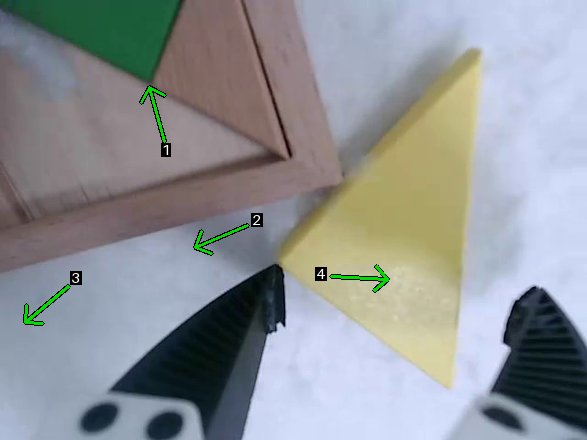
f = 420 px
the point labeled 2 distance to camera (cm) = 12.8
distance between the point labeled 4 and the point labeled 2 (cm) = 5.8
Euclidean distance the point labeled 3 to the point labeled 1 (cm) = 9.3
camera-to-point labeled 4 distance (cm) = 12.3
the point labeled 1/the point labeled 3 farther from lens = point labeled 3
